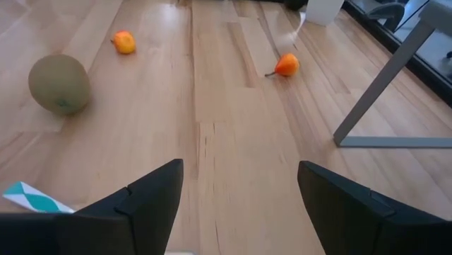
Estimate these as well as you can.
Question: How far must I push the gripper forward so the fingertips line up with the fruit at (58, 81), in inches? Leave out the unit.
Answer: 5.0

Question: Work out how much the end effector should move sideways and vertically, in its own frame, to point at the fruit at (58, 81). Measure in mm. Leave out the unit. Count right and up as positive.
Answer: -170, 21

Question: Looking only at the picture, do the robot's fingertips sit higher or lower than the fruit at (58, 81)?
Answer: lower

